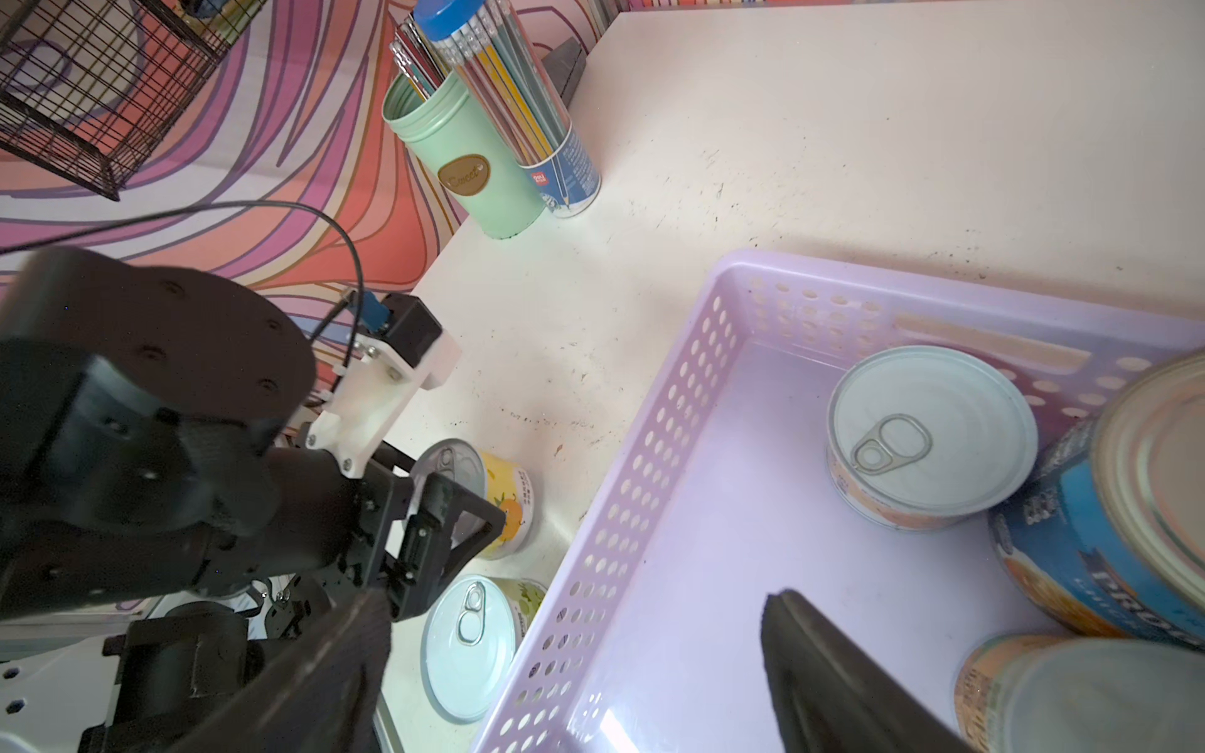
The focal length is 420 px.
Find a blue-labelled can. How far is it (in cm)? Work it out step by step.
Location: (567, 179)
Edge pixels: (552, 155), (586, 207)
Span in the image = sqrt((586 - 552)^2 + (207 - 155)^2) = 62 px
True span ≈ 6.3 cm
Depth = focal length * true span / span in the image = 420 * 6.3 / 62 = 42.7 cm
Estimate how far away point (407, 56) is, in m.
0.393
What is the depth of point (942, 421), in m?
0.193
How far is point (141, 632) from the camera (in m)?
0.280
